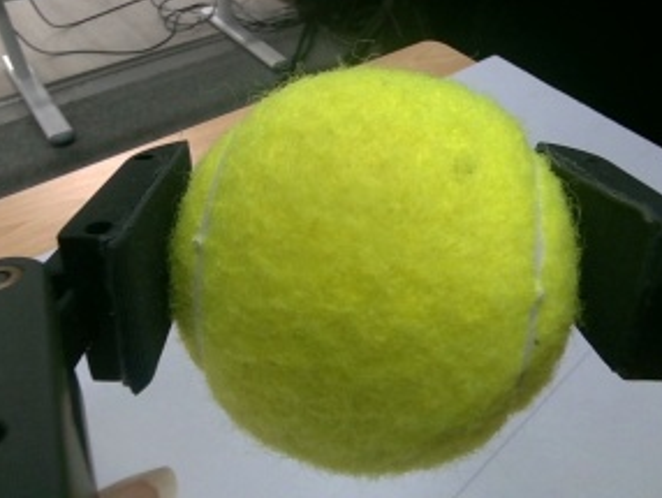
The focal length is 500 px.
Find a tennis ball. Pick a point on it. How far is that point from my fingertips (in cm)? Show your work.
Where the fingertips would meet: pixel (350, 198), depth ≈ 10.8 cm
Tennis ball: pixel (373, 246), depth ≈ 7.2 cm
Forward = object depth − fingertip depth = 7.2 − 10.8 = -3.6 cm
Right of the fingertips ≈ 0.2 cm
Down from the fingertips ≈ 0.8 cm
Total distance = √(forward² + right² + down²) = √((-3.6)² + 0.2² + 0.8²) = 3.7 cm
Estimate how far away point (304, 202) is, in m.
0.07
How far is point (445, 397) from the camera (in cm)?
7.4
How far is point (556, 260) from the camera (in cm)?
8.1
